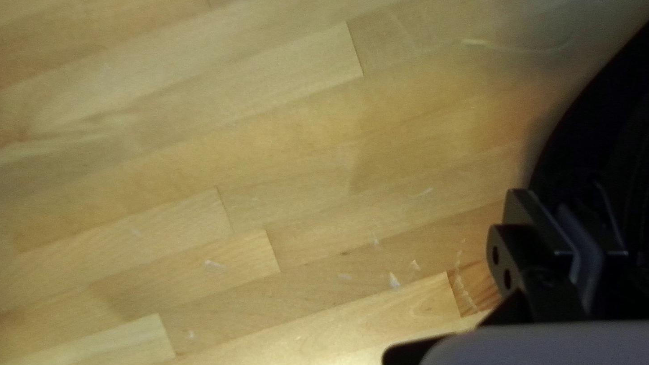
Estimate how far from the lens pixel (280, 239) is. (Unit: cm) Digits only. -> 25.9
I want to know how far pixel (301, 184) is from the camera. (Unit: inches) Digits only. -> 10.0
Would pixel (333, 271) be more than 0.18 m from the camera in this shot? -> yes
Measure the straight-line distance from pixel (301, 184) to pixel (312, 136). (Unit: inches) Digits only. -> 1.0
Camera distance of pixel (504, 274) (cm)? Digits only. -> 13.5
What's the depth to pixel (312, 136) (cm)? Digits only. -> 25.0
